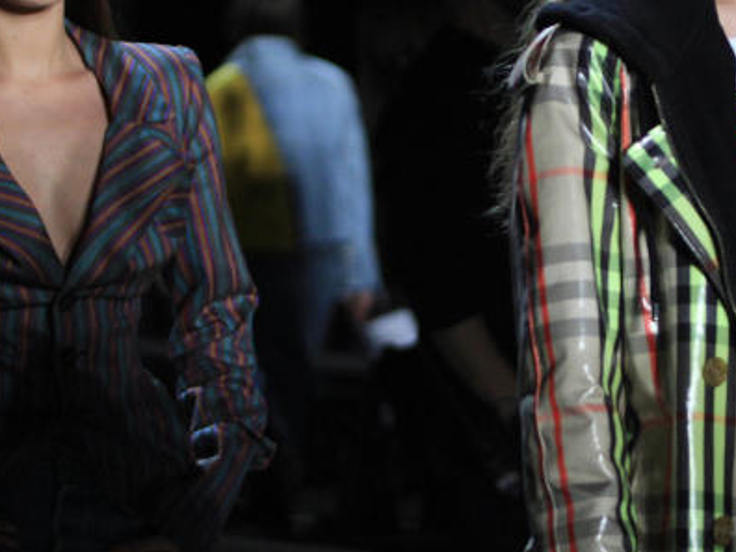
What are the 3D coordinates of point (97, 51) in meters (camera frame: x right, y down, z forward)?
(-0.30, -0.25, 6.07)

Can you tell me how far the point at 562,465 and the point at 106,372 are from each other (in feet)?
4.99

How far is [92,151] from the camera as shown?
5943mm

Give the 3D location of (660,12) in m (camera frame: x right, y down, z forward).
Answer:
(0.25, -0.22, 4.66)

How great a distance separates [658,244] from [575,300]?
15cm

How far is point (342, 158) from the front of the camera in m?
14.1

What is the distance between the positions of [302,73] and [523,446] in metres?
9.64

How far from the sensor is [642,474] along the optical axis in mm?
4545

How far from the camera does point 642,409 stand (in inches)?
179

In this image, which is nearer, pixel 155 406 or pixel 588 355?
pixel 588 355

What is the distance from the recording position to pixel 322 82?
14.1 meters

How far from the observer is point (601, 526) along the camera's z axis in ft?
14.3

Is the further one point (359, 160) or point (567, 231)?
point (359, 160)

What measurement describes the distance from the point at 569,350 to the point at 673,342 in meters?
0.13

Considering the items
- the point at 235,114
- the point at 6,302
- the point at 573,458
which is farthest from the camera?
the point at 235,114

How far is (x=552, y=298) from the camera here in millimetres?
4451

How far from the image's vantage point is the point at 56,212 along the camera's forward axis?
5.88 meters

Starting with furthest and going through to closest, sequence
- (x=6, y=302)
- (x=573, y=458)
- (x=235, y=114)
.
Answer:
(x=235, y=114) > (x=6, y=302) > (x=573, y=458)

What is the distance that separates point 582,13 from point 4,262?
1.30 meters

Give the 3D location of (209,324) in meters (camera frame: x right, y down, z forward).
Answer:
(-0.17, 0.05, 6.04)

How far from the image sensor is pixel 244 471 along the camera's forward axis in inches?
236

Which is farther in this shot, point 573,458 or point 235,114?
point 235,114

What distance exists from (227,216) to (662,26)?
165 centimetres
